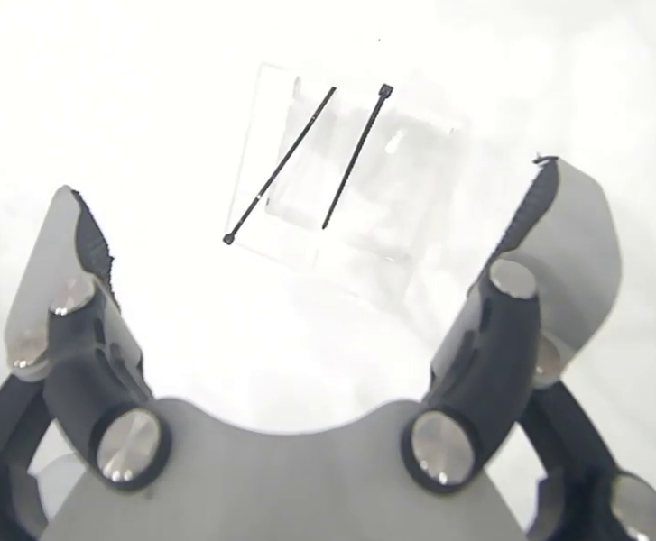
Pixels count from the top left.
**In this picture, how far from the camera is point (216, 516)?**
6.3cm

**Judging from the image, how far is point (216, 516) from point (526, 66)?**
18.9cm

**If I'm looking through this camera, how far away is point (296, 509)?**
6.4cm

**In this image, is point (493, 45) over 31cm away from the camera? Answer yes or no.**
no

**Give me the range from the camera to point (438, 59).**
17.3cm

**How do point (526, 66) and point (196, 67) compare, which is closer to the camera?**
point (526, 66)

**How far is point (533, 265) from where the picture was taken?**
8.5cm

